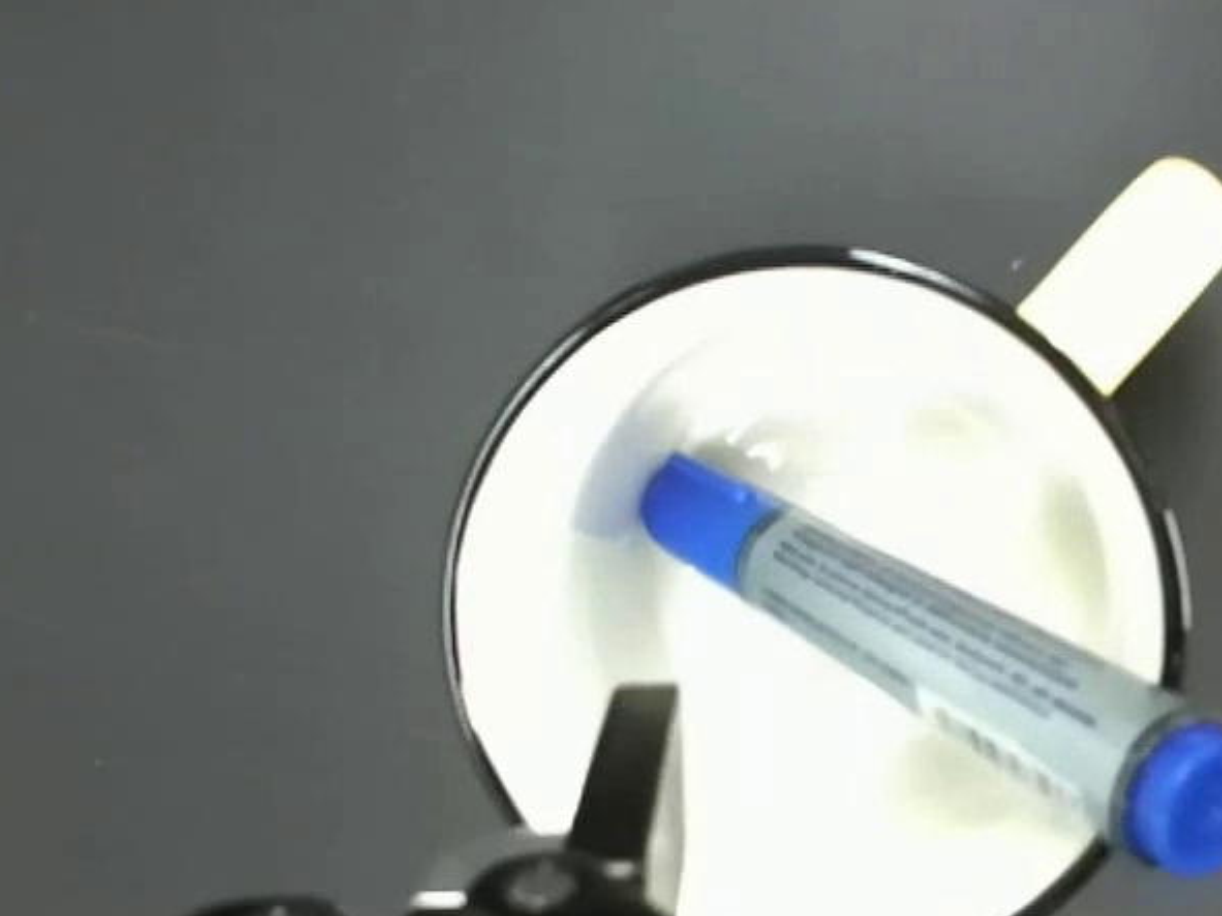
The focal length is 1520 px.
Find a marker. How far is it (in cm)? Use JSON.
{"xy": [1059, 716], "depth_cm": 17.5}
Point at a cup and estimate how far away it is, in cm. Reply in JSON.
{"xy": [811, 364], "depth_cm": 19.4}
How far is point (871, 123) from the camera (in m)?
0.266
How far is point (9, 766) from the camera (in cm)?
30.5
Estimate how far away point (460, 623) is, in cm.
19.8
